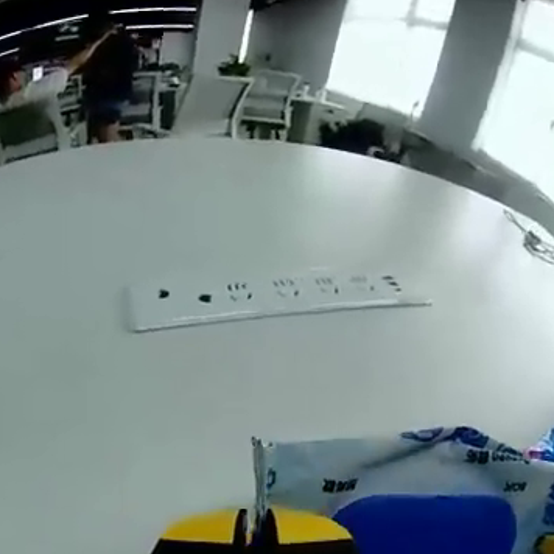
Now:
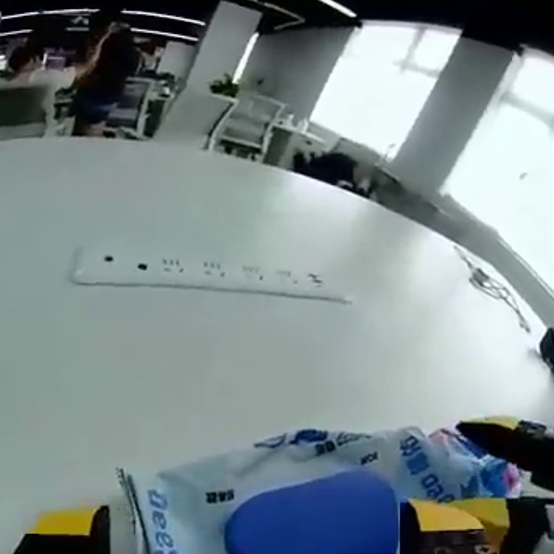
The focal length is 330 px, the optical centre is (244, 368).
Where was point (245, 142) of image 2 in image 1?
[266, 119]
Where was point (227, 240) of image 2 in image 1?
[290, 246]
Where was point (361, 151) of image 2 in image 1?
[387, 114]
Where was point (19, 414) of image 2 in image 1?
[102, 515]
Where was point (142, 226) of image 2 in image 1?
[192, 243]
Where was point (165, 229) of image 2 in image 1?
[219, 243]
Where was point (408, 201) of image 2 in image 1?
[444, 161]
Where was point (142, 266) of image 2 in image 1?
[204, 298]
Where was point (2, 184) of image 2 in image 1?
[21, 213]
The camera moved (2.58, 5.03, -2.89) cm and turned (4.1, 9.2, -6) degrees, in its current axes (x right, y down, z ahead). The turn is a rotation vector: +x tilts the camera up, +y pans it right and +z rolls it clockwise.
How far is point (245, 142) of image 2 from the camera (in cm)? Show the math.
In image 1: (266, 119)
Lens distortion: too large to triangulate
Estimated depth ≈ 248.1 cm
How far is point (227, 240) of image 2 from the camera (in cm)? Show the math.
In image 1: (290, 246)
Lens distortion: too large to triangulate
Estimated depth ≈ 36.7 cm
